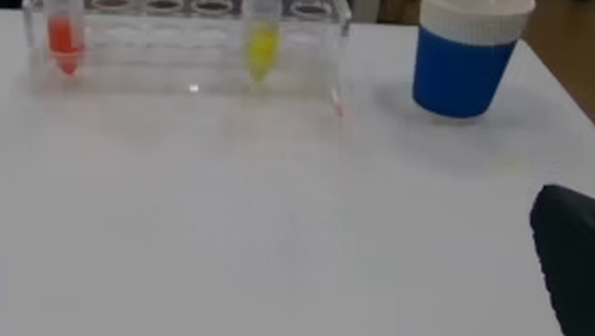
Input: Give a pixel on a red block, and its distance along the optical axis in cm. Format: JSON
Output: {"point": null, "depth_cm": null}
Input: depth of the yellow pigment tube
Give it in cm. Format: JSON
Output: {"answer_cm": 54.1}
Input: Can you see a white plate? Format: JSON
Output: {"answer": false}
